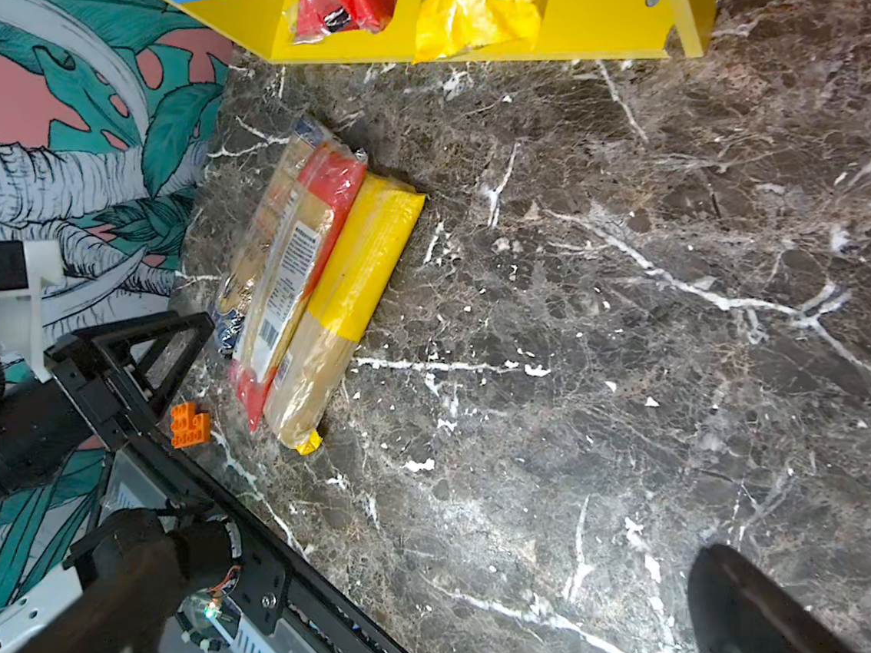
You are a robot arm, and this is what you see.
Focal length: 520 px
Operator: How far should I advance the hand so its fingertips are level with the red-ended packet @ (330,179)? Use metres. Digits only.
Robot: 0.423
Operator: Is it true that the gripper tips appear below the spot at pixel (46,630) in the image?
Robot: no
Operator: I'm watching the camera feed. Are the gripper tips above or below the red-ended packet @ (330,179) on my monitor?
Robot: below
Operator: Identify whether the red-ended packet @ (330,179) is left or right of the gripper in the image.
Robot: left
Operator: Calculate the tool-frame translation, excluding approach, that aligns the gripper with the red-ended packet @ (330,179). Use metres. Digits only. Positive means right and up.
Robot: -0.099, -0.059
